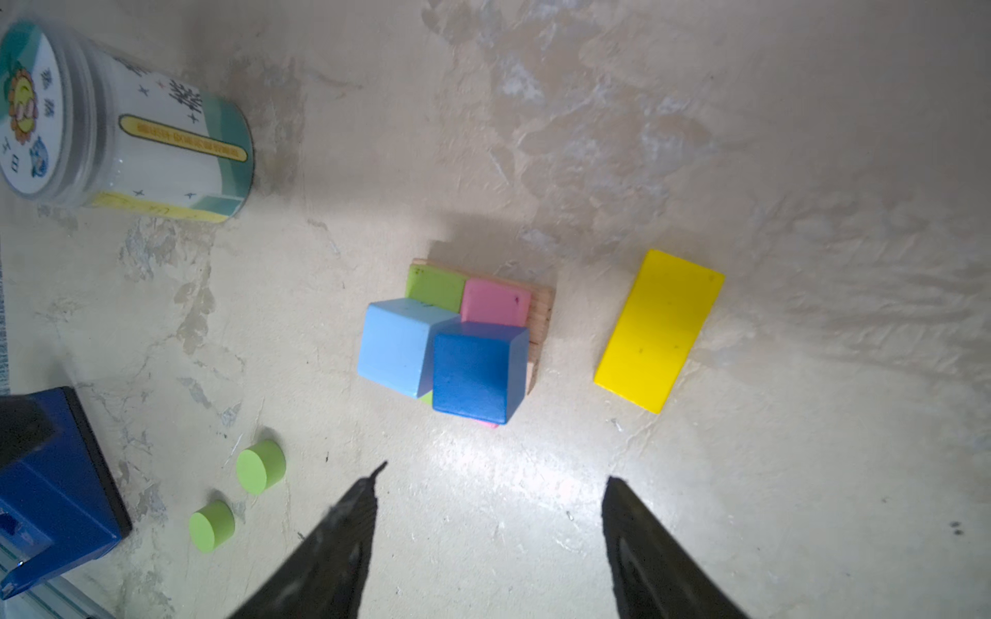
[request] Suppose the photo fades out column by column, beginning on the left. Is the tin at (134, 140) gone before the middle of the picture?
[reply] yes
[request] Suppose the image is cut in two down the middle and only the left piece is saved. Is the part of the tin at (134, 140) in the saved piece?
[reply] yes
